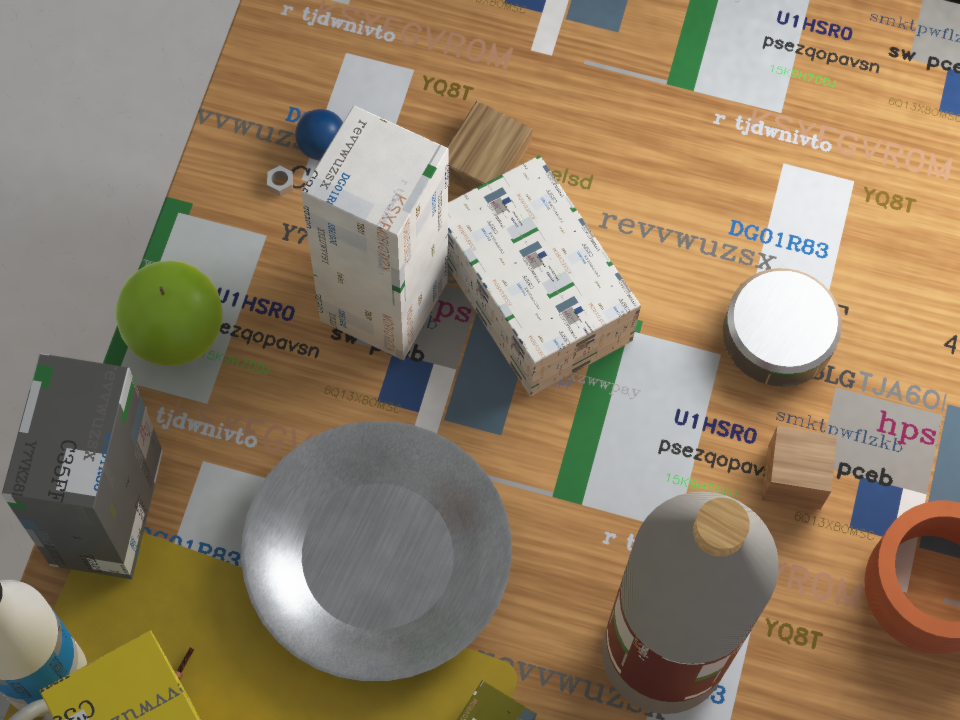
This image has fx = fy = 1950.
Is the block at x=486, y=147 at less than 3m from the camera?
Yes.
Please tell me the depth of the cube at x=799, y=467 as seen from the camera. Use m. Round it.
1.4m.
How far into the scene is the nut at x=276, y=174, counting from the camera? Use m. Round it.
1.5m.
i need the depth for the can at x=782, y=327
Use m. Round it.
1.4m.
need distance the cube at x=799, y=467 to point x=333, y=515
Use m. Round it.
0.3m.
